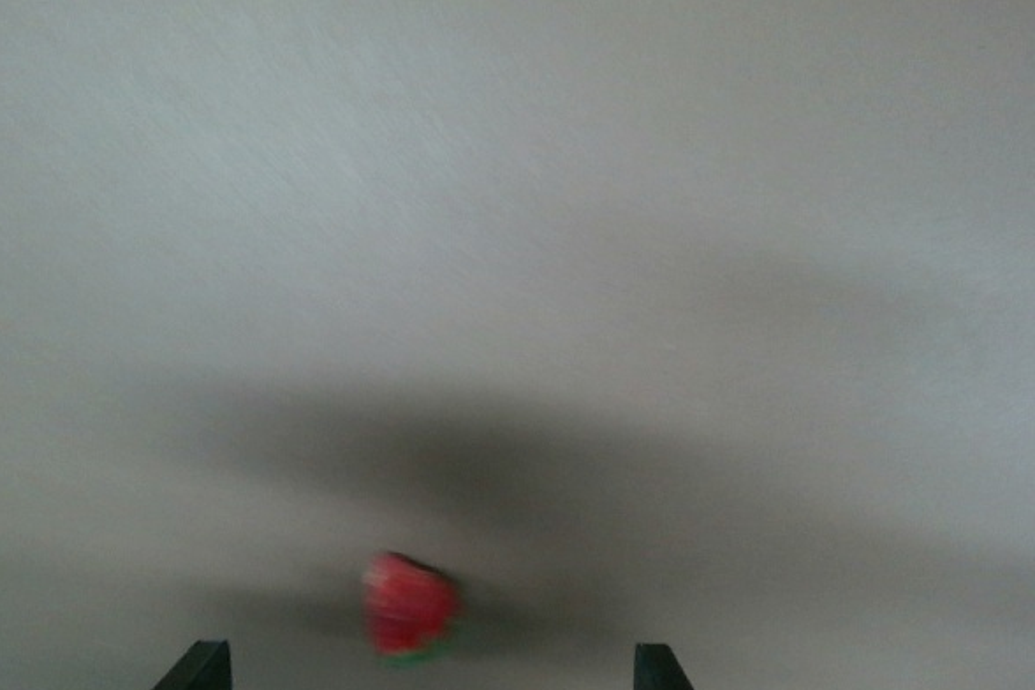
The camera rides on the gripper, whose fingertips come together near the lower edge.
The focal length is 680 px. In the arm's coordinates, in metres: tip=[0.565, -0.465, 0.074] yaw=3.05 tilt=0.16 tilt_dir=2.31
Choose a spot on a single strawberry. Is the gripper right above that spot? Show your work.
Single strawberry: at (411, 606)
Spot straight below the gripper: (420, 533)
Gap right in the picture ≈ -0.005 m
Gap up in the picture ≈ -0.024 m
Picture right, in the arm's axes = (cos(yaw), sin(yaw)) = (cos(3.05), sin(3.05)) = (-0.996, 0.091)
Picture up, in the arm's axes = (-sin(yaw), cos(yaw)) = (-0.091, -0.996)
Move = gap right · picture right + gap up · picture up = -0.005 · (-0.996, 0.091) + (-0.024) · (-0.091, -0.996) = (0.007, 0.023) m
Goal = tip + move = (0.565, -0.465) + (0.007, 0.023) = (0.572, -0.442) m
Length of the move = √(0.007² + 0.023²) = 0.024 m
Lined up (within 0.02 m)? 0.024 ≥ 0.02, so no
